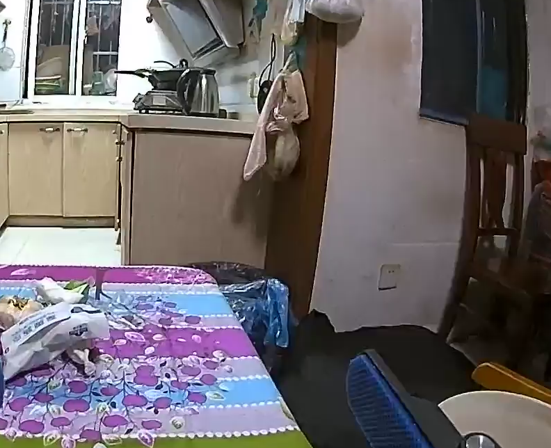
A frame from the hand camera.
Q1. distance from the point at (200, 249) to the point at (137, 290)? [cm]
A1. Approximately 90 cm.

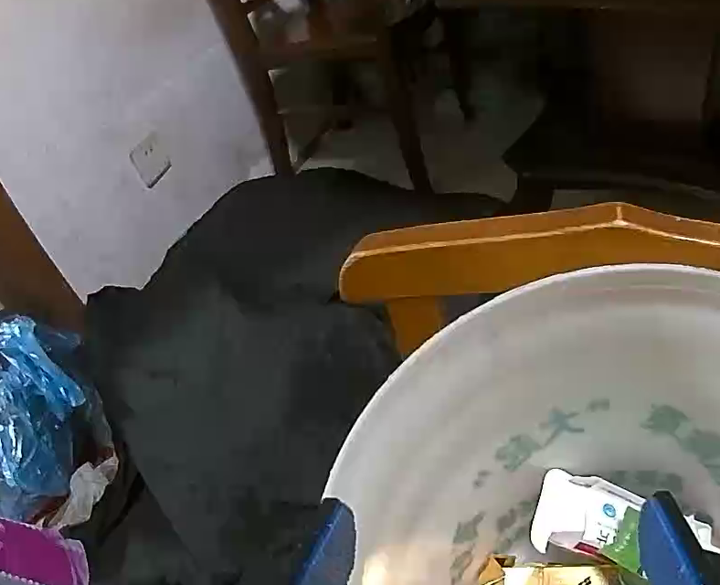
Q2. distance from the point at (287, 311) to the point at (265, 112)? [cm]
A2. Approximately 78 cm.

